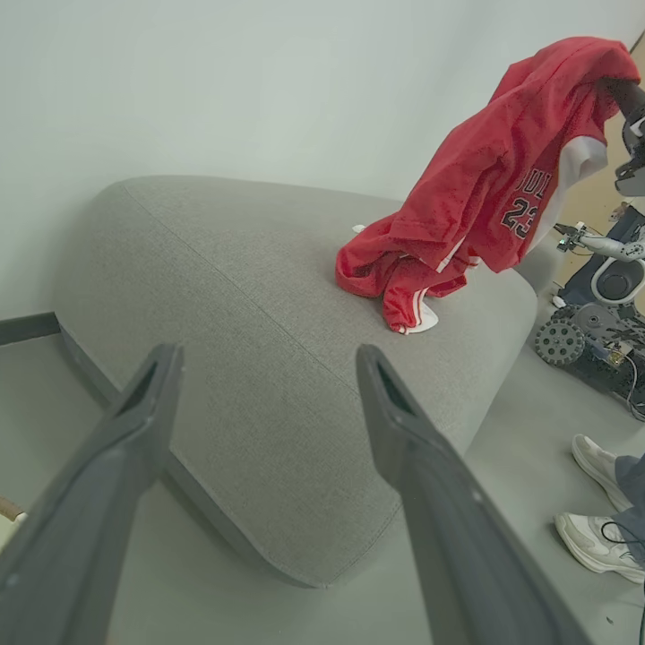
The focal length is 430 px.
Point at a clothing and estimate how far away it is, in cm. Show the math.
Pixel: (483, 204)
Edge pixels: (449, 135), (549, 229)
Span in the image = sqrt((549 - 449)**2 + (229 - 135)**2) = 137 px
Physical span ~ 13.0 cm
Distance from the camera = focal length * physical span / span in the image = 430 * 13.0 / 137 = 40.8 cm
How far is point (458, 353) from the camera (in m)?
0.521
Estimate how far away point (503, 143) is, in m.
0.371
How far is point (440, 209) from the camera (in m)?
0.414
